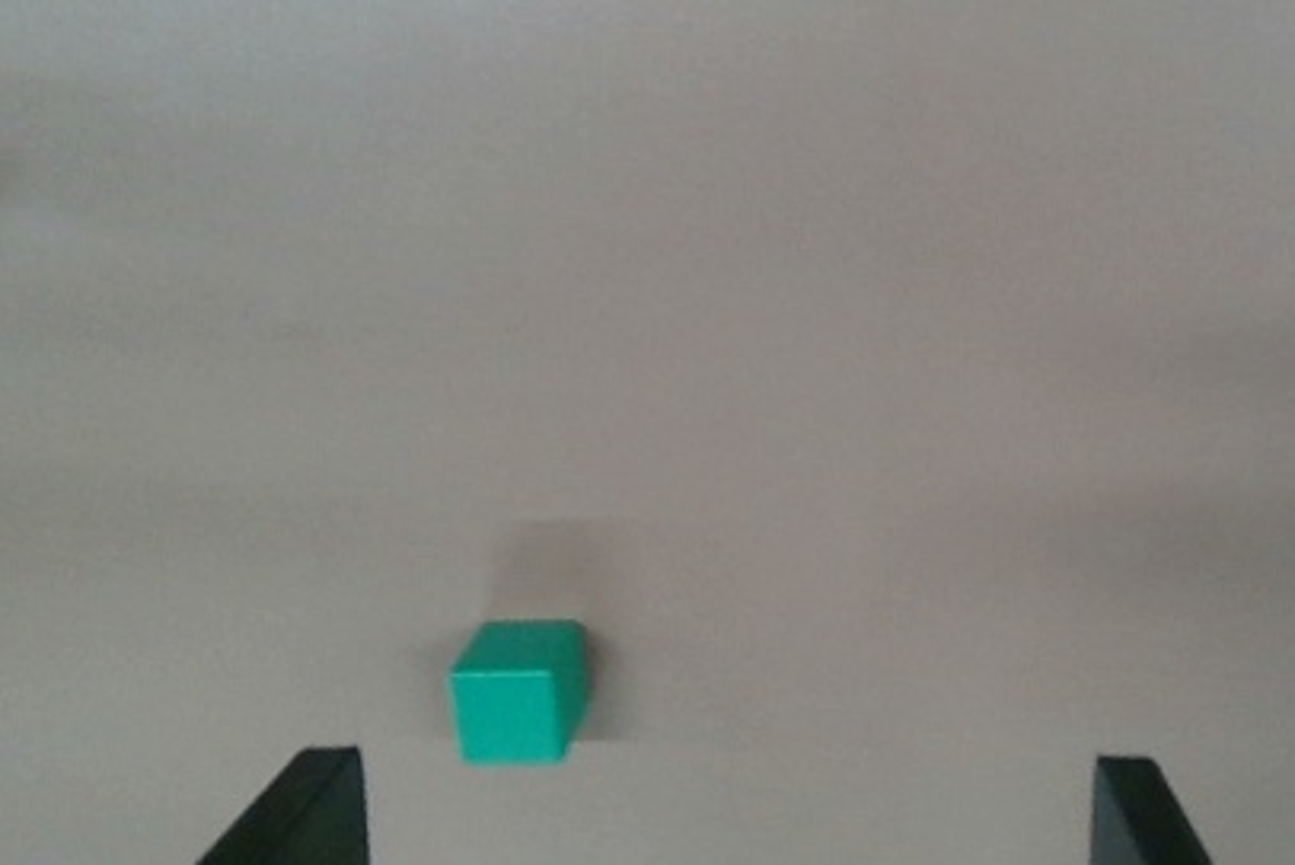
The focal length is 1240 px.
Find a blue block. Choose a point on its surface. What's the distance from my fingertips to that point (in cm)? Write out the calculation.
Where the fingertips would meet: pixel (743, 786), depth ≈ 16.4 cm
Blue block: pixel (521, 668), depth ≈ 57.5 cm
Ahead = object depth - fingertip depth = 57.5 - 16.4 = 41.1 cm
Right of the fingertips ≈ -13.1 cm
Down from the fingertips ≈ 9.5 cm
Straight-line distance = sqrt(ahead^2 + right^2 + down^2) = sqrt(41.1^2 + (-13.1)^2 + 9.5^2) = 44.2 cm
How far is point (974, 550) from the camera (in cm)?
59.3
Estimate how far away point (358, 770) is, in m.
0.16
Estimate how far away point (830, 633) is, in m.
0.61
